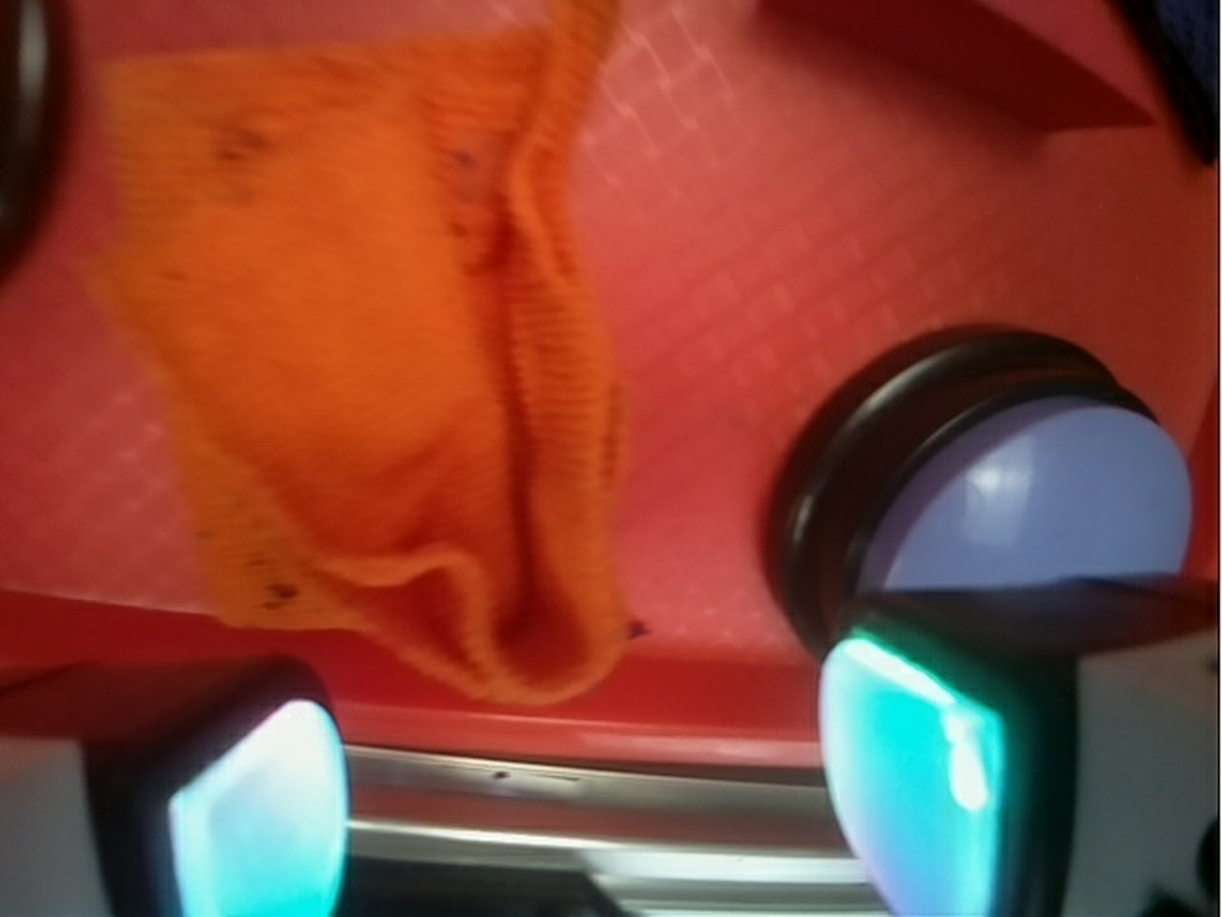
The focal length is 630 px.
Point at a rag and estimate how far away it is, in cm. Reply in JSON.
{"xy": [382, 342], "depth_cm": 9.1}
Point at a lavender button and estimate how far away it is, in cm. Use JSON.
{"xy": [1032, 495], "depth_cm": 10.6}
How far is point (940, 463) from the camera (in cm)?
10.8
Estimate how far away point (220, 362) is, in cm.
8.7
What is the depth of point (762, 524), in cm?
13.7
